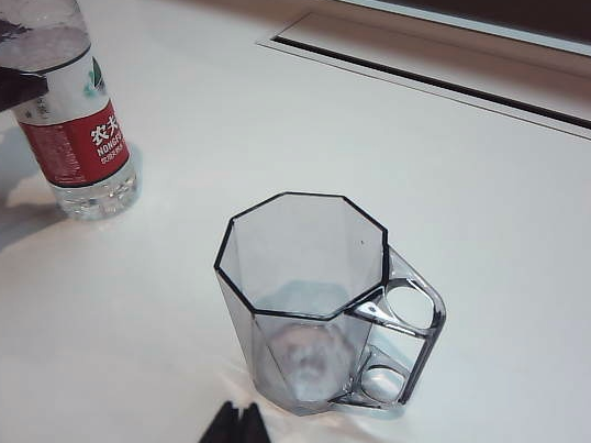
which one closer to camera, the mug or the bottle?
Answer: The mug and the bottle differ in depth, and the closer of them is the mug.
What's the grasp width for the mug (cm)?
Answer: The breadth of the mug is about 8.8 cm.
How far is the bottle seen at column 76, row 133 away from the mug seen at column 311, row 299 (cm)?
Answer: The distance separating the bottle and the mug is roughly 19.6 cm.
